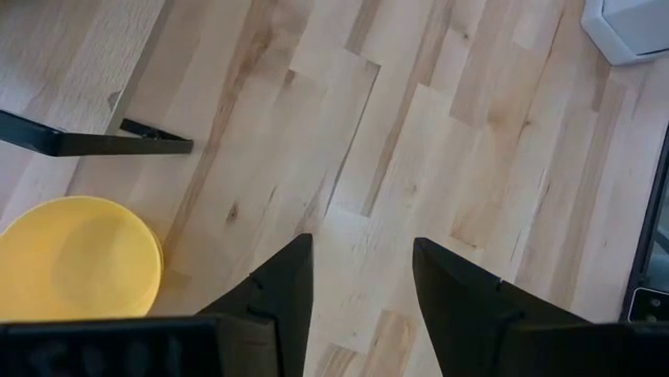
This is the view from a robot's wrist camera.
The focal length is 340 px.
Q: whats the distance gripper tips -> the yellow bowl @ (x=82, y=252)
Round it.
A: 30 cm
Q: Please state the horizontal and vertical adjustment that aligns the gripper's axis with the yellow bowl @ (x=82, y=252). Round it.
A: left 24 cm, then down 10 cm
